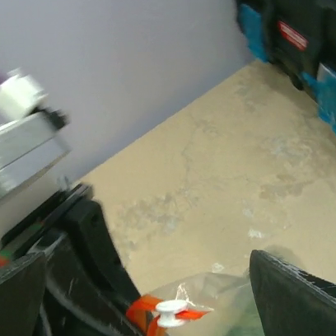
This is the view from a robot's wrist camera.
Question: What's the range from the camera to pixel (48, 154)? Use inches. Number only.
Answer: 6.2

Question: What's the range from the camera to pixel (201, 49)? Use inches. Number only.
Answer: 27.1

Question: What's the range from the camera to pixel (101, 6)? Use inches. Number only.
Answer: 22.8

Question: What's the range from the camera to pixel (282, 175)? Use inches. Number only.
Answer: 20.9

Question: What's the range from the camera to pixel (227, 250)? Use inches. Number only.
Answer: 19.7

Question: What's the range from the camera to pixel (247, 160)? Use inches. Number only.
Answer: 22.7

